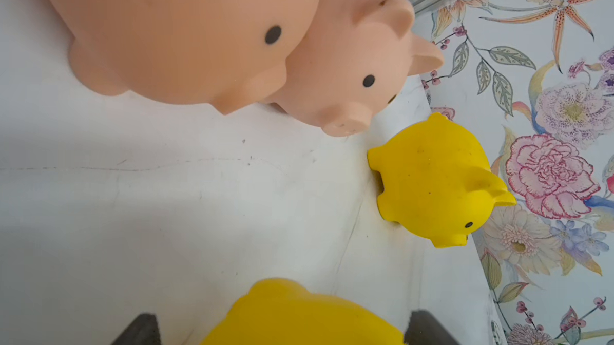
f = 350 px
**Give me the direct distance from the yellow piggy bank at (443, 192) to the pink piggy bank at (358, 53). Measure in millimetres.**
177

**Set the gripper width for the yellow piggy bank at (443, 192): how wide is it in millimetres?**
108

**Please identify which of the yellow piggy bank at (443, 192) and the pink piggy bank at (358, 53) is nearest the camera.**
pink piggy bank

